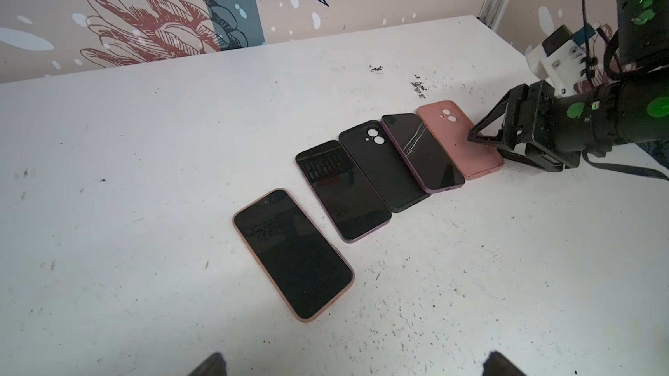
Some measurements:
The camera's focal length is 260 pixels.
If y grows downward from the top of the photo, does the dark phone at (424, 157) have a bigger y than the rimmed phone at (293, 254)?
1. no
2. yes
1
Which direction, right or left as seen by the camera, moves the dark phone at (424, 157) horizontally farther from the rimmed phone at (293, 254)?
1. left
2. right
2
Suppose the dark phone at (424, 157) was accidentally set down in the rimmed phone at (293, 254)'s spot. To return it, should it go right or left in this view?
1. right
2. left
1
